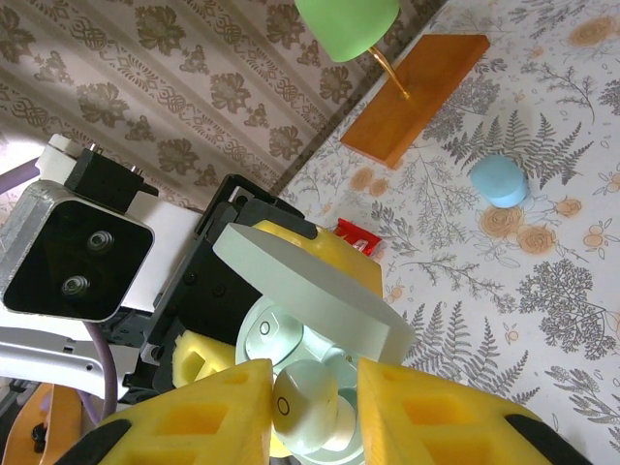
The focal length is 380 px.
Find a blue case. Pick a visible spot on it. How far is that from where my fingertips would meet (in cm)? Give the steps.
Where the fingertips would meet: pixel (317, 376), depth: about 9.3 cm
Blue case: pixel (499, 180), depth: about 36.5 cm
Ahead = object depth - fingertip depth = 36.5 - 9.3 = 27.2 cm
Right of the fingertips: about 18.0 cm
Down from the fingertips: about -8.6 cm
Distance = sqrt(ahead^2 + right^2 + down^2) = sqrt(27.2^2 + 18.0^2 + (-8.6)^2) = 33.7 cm
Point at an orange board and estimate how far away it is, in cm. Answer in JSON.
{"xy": [417, 81], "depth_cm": 54.3}
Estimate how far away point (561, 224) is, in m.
0.33
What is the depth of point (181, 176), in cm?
67.0
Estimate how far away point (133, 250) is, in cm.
14.1
